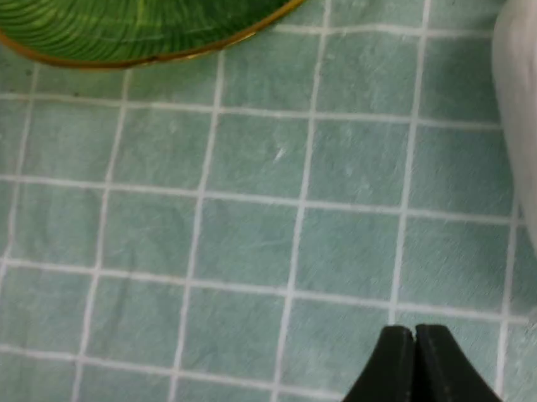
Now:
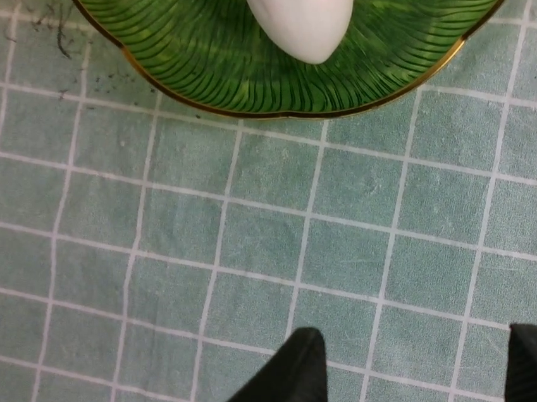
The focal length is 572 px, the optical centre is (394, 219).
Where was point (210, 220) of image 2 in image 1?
[90, 214]
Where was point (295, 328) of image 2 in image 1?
[188, 338]
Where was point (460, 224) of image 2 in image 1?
[379, 184]
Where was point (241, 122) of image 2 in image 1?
[124, 96]
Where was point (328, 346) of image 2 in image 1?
[227, 357]
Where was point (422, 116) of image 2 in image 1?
[328, 63]
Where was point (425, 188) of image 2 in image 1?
[336, 146]
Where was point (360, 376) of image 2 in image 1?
[267, 393]
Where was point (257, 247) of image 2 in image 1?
[142, 240]
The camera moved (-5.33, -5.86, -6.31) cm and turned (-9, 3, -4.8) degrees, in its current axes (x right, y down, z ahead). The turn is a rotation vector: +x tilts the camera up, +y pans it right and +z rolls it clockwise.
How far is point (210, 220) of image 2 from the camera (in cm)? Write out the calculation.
In image 1: (90, 214)
Lens distortion: small
Without the rotation = (90, 214) rotated by (9, -3, 4.8) degrees = (50, 94)
Shift in x = 50 − 210 = -160 px
Pixels from centre = 50 − 394 = -344 px
Depth = (focal length × move right − pixels from centre × move ahead) ÷ shift = (572 × (-5.33) − (-344) × (-6.31)) ÷ (-160) = (-3048.76 − 2170.64) ÷ (-160) = -5219.4 ÷ (-160) = 32.6 cm
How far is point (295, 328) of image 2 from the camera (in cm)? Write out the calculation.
In image 1: (188, 338)
Lens distortion: small
Without the rotation = (188, 338) rotated by (9, -3, 4.8) degrees = (152, 229)
Shift in x = 152 − 295 = -143 px
Pixels from centre = 152 − 394 = -242 px
Depth = (focal length × move right − pixels from centre × move ahead) ÷ shift = (572 × (-5.33) − (-242) × (-6.31)) ÷ (-143) = (-3048.76 − 1527.02) ÷ (-143) = -4575.78 ÷ (-143) = 32.0 cm
